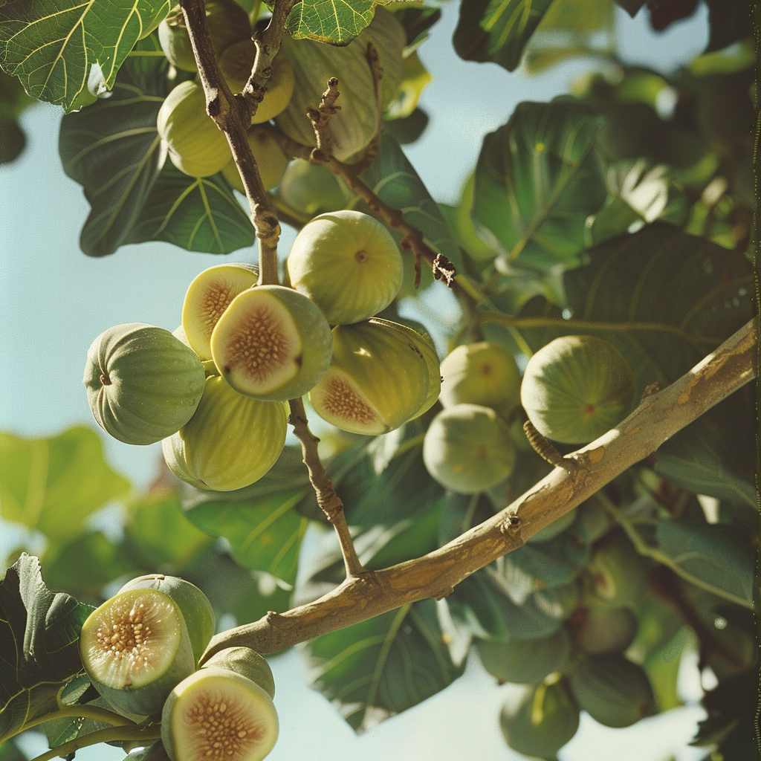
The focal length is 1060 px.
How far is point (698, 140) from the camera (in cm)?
77.5
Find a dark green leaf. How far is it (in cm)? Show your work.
Pixel: (382, 664)
Endpoints: (316, 688), (443, 642)
Apparent size = √((443 − 316)² + (688 − 642)²) = 135 px
Actual size ≈ 7.9 cm
Distance from the camera = focal length × actual size ÷ apparent size = 1060 × 7.9 ÷ 135 = 62.0 cm
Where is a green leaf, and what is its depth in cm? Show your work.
Pixel: (539, 183)
Endpoints: (506, 272), (559, 98)
Apparent size = √((559 − 506)² + (272 − 98)²) = 182 px
Actual size ≈ 10.9 cm
Distance from the camera = focal length × actual size ÷ apparent size = 1060 × 10.9 ÷ 182 = 63.5 cm
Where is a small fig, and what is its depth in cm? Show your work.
Pixel: (137, 650)
Endpoints: (134, 712), (138, 589)
Apparent size = √((138 − 134)² + (712 − 589)²) = 123 px
Actual size ≈ 4.7 cm
Distance from the camera = focal length × actual size ÷ apparent size = 1060 × 4.7 ÷ 123 = 40.5 cm
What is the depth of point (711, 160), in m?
0.782
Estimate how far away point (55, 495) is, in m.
0.658
